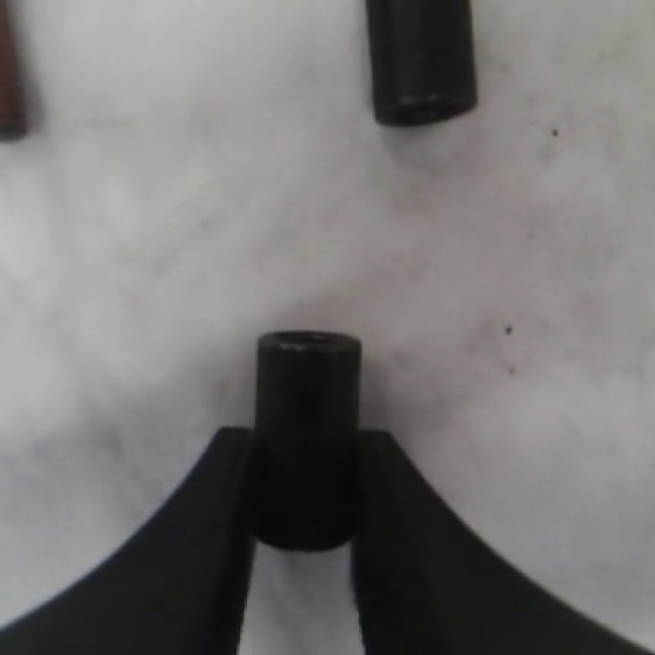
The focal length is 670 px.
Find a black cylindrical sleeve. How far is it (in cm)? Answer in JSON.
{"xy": [309, 437], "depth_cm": 10.7}
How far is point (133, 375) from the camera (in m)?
0.125
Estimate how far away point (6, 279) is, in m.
0.123
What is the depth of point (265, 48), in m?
0.124
